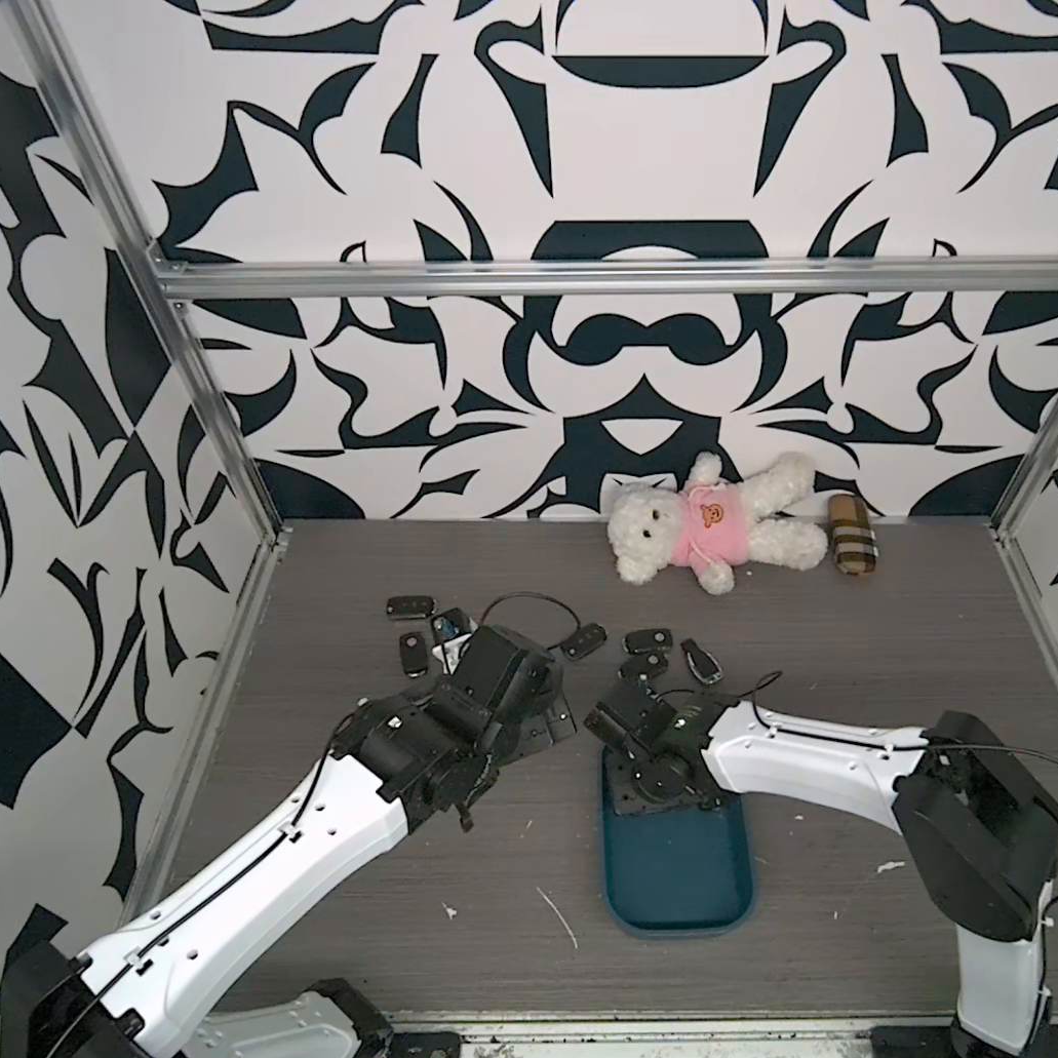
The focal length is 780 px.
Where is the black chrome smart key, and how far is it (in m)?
(701, 661), 1.051 m
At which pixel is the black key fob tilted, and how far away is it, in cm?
(581, 641), 106.3 cm
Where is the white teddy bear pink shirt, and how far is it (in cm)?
(714, 525), 111.4 cm
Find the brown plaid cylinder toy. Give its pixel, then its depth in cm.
(855, 544), 115.0 cm
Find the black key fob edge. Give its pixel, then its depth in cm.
(636, 642), 105.9 cm
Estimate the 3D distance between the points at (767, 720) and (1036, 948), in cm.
25.2
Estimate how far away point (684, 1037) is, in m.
0.787
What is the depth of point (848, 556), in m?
1.154
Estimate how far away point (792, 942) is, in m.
0.838
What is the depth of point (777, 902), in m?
0.865
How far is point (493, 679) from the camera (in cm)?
56.5
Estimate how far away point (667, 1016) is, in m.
0.804
